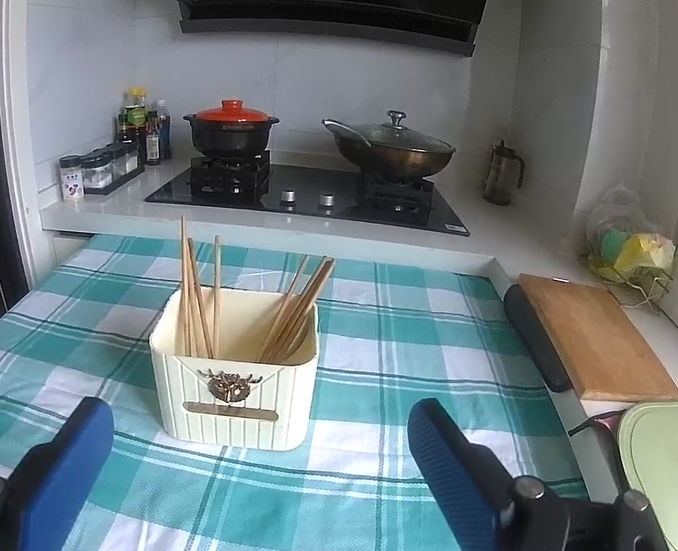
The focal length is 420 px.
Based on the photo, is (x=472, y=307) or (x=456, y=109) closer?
(x=472, y=307)

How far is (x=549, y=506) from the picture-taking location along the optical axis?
0.250ft

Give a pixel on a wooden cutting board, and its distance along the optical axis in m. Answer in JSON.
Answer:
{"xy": [597, 344], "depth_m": 0.549}

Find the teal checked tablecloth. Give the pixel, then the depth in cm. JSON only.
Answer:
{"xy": [239, 533], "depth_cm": 32.5}

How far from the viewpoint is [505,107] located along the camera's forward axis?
123.9 centimetres

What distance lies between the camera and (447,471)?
0.333ft

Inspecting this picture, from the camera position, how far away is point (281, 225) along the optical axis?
2.767ft

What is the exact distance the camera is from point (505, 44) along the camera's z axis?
1.146 meters

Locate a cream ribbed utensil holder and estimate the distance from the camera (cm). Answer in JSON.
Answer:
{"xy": [234, 391], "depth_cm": 37.3}

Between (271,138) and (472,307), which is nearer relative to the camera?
(472,307)

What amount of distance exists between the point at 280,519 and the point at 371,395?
21.4cm

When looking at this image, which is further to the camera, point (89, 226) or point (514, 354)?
point (89, 226)

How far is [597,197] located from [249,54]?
1.086 metres

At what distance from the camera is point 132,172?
105.9 cm

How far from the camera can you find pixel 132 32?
1.075m

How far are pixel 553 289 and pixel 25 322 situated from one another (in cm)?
91.3

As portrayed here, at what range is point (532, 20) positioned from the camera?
1.021 m

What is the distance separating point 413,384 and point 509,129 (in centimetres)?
106.4

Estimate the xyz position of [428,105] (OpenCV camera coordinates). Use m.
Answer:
(0.307, -0.543, 1.252)

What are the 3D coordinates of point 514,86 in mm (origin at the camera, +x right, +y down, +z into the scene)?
(616, -619, 1207)
